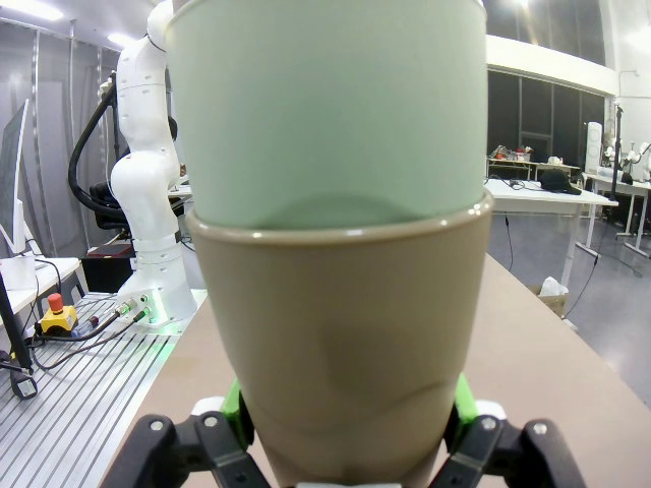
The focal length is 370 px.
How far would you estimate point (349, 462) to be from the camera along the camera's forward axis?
0.082m

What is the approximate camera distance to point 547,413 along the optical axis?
0.326 m

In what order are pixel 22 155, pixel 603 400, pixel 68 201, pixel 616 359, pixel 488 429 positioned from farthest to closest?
1. pixel 68 201
2. pixel 22 155
3. pixel 616 359
4. pixel 603 400
5. pixel 488 429

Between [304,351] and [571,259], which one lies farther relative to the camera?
[571,259]

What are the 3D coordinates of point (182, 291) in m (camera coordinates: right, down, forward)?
(-0.340, 0.082, 0.821)

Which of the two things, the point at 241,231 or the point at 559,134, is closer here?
the point at 241,231

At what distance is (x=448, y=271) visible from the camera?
0.065 metres

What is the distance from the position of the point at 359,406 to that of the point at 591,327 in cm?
264.7

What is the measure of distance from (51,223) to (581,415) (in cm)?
445.6

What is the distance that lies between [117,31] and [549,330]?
525.9cm

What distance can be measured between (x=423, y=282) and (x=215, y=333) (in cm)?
50.5

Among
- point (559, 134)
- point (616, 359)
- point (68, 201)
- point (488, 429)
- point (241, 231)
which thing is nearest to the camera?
point (241, 231)

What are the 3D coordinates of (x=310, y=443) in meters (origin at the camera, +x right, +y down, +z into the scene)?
(-0.004, 0.046, 0.081)

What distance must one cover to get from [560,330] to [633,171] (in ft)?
17.940

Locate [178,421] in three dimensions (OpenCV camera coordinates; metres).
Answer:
(-0.160, 0.179, 0.348)

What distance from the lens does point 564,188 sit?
1814 mm

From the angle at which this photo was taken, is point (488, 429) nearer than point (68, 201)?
Yes

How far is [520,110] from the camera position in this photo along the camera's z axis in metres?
5.663

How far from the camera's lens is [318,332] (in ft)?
0.215

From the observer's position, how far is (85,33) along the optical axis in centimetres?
315.6

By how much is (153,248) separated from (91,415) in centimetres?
38.7

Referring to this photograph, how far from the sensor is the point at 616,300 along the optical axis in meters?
2.276

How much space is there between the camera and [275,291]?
6.3 centimetres
